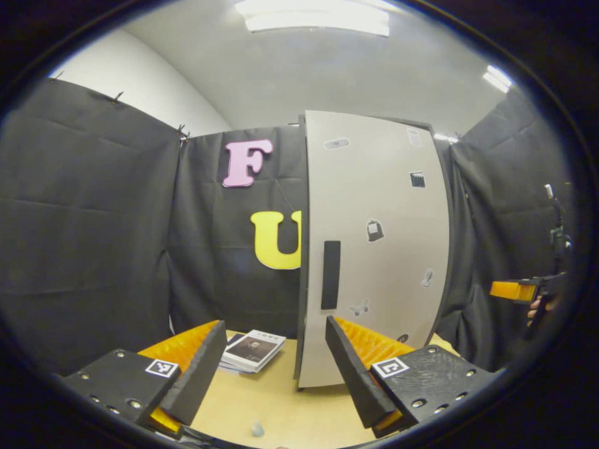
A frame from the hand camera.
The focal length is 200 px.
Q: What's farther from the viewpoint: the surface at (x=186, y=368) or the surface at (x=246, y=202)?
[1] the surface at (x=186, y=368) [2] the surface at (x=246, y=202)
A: 2
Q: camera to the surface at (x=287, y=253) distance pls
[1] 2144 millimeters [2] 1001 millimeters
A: 2
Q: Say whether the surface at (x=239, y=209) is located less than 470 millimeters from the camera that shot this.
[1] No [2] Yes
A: 1
